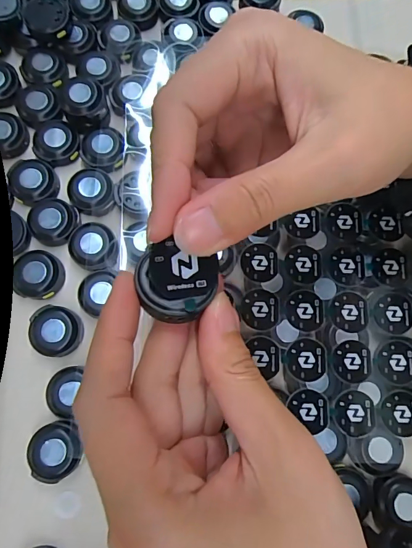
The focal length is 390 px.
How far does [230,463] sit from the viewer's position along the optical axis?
4.87 inches

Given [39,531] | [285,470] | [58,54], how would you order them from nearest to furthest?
1. [285,470]
2. [39,531]
3. [58,54]

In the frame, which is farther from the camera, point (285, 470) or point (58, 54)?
point (58, 54)

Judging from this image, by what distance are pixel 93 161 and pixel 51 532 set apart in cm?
22.1

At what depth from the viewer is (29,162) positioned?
0.816 ft

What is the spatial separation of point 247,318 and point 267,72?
13.7 cm

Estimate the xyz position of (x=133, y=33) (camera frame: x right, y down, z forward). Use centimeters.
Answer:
(-5.2, -17.1, 27.4)

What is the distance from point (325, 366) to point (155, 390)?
130 millimetres

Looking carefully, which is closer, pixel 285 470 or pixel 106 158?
pixel 285 470

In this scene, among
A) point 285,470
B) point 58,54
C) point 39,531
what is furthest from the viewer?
point 58,54

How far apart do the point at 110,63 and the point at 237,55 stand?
177mm

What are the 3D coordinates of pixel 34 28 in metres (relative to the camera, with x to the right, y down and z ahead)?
(-0.113, -0.163, 0.255)

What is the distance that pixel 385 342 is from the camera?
0.232m

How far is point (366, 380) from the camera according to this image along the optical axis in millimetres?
226

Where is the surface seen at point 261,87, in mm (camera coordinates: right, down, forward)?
(19, -65, 134)

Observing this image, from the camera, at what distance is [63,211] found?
0.243 meters

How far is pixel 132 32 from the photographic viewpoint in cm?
27.4

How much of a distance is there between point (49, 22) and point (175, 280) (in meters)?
0.230

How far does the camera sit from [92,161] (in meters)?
0.252

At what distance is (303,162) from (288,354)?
0.134m

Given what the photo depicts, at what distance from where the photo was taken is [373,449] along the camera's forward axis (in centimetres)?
21.9

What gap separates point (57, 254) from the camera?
0.804ft

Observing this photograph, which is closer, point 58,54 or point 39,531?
point 39,531
